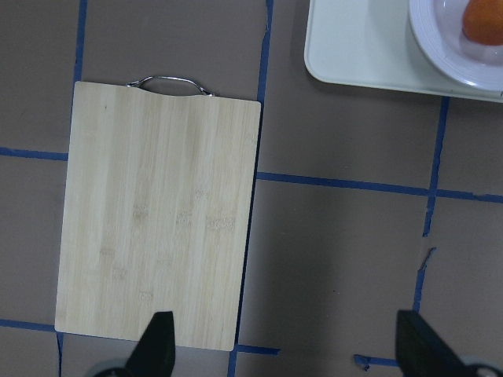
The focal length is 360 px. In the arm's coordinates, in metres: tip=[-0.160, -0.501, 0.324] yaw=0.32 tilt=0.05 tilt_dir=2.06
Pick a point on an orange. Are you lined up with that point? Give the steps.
Orange: at (482, 17)
Where the gripper would land: (265, 218)
Offset right in the image ≈ 0.255 m
Offset up in the image ≈ 0.241 m
Image right, in the arm's axes = (cos(yaw), sin(yaw)) = (cos(0.32), sin(0.32)) = (0.949, 0.315)
Image up, in the arm's axes = (-sin(yaw), cos(yaw)) = (-0.315, 0.949)
Move = offset right × image right + offset up × image up = 0.255 × (0.949, 0.315) + 0.241 × (-0.315, 0.949) = (0.166, 0.309) m
Target = tip + move = (-0.160, -0.501) + (0.166, 0.309) = (0.006, -0.192) m
Distance to move = √(0.166² + 0.309²) = 0.351 m
Lined up (within 0.02 m)? 0.351 ≥ 0.02, so no
